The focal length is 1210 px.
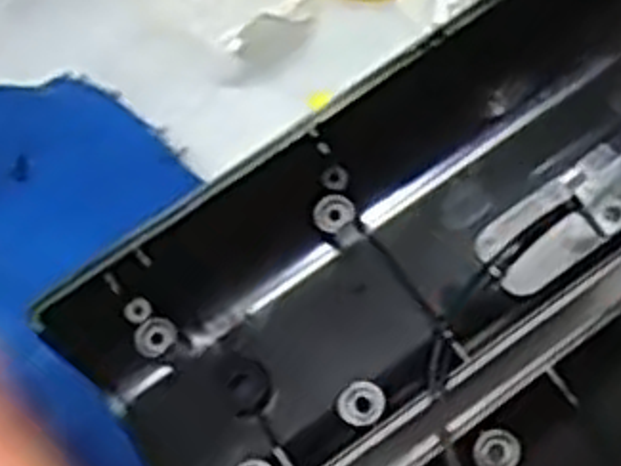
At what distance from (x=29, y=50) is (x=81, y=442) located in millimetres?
108

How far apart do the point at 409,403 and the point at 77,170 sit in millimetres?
106

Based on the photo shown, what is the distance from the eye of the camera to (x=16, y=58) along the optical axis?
1.094 ft

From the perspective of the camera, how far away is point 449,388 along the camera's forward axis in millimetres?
273

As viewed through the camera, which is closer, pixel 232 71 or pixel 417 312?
pixel 417 312

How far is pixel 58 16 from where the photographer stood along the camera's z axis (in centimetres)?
33.8

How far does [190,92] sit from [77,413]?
0.09 metres

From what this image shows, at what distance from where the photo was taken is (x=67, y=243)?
31.3cm

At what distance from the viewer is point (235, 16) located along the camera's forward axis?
0.33 meters

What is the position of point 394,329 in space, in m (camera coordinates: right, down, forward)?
(0.020, 0.023, 0.290)

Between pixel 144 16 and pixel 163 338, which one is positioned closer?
pixel 163 338

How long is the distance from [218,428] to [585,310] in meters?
0.09

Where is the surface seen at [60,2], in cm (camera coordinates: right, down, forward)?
(-6.8, -6.4, 34.0)

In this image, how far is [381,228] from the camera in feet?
0.99

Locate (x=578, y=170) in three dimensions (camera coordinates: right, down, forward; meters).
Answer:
(0.067, -0.015, 0.297)

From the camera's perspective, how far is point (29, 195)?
1.043 ft

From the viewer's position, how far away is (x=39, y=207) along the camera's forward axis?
318 mm

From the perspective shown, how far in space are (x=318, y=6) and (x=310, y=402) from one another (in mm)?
110

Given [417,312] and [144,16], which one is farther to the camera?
[144,16]

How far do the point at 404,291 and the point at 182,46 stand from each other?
9.4 cm

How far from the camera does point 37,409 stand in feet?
0.97
